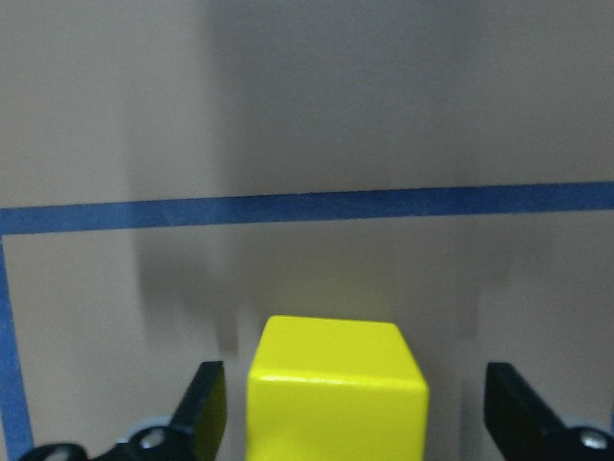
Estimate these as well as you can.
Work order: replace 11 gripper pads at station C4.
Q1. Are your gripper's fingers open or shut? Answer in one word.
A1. Open

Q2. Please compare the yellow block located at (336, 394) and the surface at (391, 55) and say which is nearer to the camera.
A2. Should be the yellow block located at (336, 394).

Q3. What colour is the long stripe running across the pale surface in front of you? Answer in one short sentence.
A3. The stripe is blue.

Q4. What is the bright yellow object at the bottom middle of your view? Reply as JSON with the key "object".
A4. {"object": "block"}

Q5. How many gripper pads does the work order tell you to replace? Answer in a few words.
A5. 11 gripper pads

